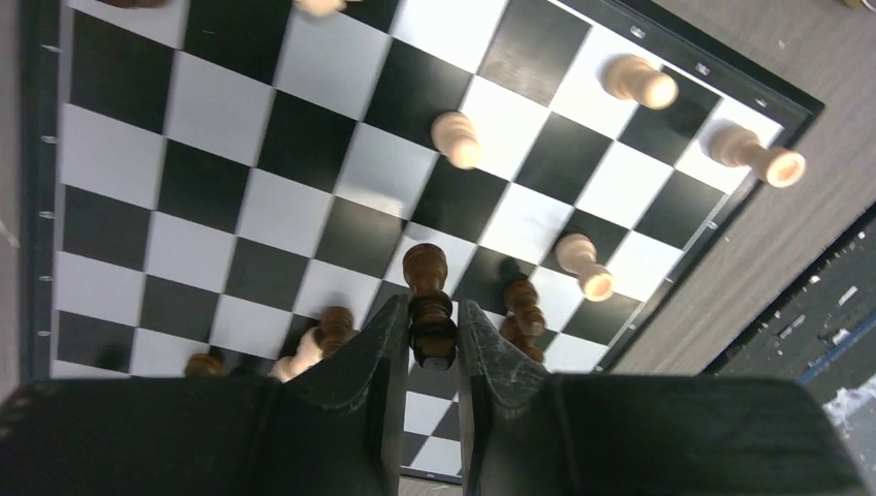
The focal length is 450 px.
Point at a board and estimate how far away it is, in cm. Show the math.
Location: (256, 178)
Edge pixels: (56, 188), (756, 188)
Size in pixels = 756 - 56 = 700 px
Real size ≈ 28.8 cm
Distance from the camera = focal length · real size / size in pixels = 450 · 28.8 / 700 = 18.5 cm
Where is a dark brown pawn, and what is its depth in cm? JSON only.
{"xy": [424, 264], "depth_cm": 16.3}
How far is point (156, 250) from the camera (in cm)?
18.3
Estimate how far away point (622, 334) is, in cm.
23.5
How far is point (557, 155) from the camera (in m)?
0.18
